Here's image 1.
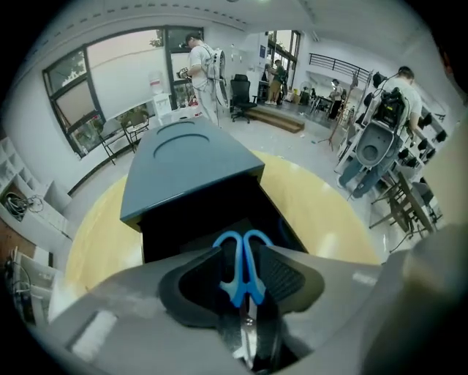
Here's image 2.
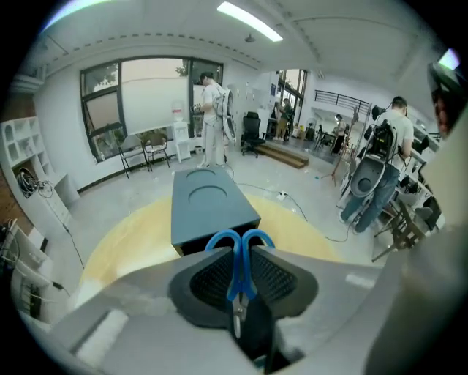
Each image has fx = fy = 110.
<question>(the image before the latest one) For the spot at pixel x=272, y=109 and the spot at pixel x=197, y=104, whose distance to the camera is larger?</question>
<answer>spot at pixel x=272, y=109</answer>
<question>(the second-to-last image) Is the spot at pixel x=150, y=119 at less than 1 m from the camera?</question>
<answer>no</answer>
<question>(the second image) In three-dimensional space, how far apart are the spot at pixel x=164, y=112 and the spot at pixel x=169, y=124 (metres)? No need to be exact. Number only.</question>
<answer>0.3</answer>
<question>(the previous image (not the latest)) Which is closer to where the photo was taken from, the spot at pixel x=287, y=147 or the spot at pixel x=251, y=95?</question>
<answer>spot at pixel x=287, y=147</answer>
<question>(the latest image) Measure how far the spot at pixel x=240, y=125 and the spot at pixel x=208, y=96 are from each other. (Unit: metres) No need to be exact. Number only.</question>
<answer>1.7</answer>
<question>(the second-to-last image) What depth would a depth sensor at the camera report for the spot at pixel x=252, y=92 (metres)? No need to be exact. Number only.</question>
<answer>2.5</answer>
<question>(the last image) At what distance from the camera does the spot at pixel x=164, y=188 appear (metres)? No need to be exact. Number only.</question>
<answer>1.5</answer>
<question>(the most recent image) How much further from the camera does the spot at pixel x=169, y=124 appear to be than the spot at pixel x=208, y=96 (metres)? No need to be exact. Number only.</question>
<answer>1.0</answer>
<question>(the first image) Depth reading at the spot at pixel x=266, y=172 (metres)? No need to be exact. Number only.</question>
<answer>0.2</answer>
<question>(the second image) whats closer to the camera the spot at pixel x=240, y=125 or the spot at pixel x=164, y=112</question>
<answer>spot at pixel x=164, y=112</answer>
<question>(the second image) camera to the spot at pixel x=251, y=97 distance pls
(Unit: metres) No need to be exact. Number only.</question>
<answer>2.5</answer>
